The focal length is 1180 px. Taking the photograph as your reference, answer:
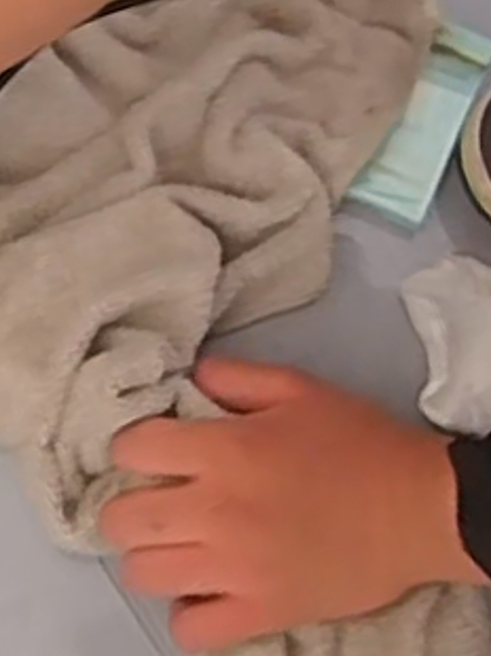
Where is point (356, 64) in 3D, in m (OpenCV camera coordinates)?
(0.056, -0.133, 0.591)

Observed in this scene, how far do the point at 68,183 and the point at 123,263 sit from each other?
0.05m

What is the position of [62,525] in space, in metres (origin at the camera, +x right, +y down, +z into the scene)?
(-0.076, 0.081, 0.494)

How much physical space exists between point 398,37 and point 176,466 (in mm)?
252

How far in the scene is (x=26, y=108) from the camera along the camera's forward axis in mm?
556

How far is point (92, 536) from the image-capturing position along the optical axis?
498mm

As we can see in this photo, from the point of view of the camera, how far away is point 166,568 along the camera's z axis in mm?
488

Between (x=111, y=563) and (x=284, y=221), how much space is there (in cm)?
17.1

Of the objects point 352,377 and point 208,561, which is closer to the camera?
point 208,561

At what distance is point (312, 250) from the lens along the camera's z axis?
1.803ft

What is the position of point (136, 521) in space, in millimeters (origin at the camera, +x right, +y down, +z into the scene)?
(-45, 78, 487)

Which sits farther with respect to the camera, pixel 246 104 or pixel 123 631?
pixel 246 104

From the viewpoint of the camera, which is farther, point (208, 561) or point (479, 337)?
point (479, 337)

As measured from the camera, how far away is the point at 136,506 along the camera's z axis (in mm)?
487

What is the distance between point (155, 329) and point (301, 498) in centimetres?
9.7

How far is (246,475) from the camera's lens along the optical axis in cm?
47.8

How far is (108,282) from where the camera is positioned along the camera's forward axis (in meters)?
0.52

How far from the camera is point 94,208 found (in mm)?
538

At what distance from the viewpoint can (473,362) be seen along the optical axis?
1.774 ft

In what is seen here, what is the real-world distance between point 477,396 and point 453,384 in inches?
0.44
